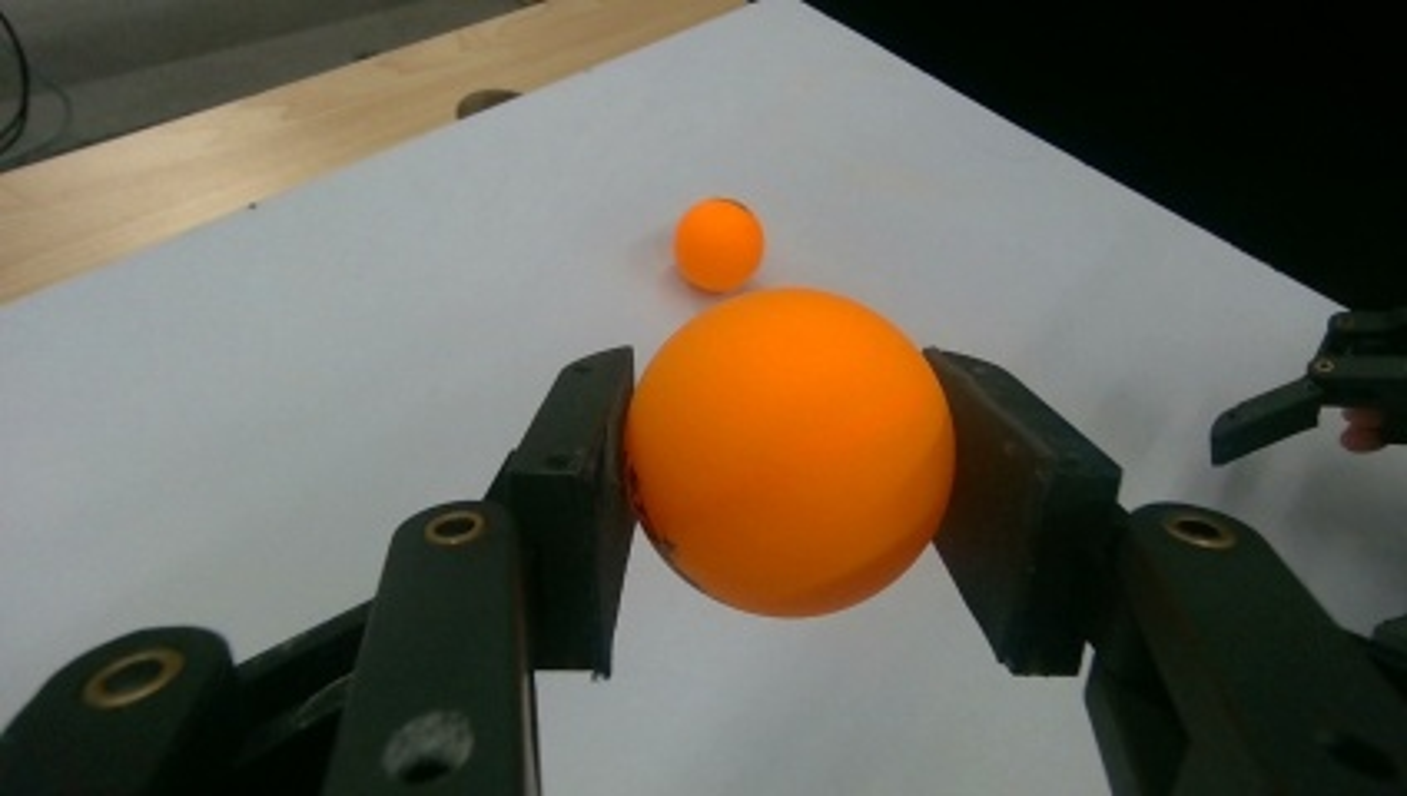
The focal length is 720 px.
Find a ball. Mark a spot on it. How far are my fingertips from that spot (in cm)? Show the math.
Where the fingertips would meet: at (767, 411), depth ≈ 11.2 cm
Ball: at (721, 243), depth ≈ 30.6 cm
Forward = object depth - fingertip depth = 30.6 - 11.2 = 19.4 cm
Right of the fingertips ≈ -0.2 cm
Down from the fingertips ≈ -6.8 cm
Total distance = √(forward² + right² + down²) = √(19.4² + (-0.2)² + (-6.8)²) = 20.6 cm
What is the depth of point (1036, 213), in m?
0.416
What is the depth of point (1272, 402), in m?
0.273
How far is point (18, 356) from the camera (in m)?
0.252
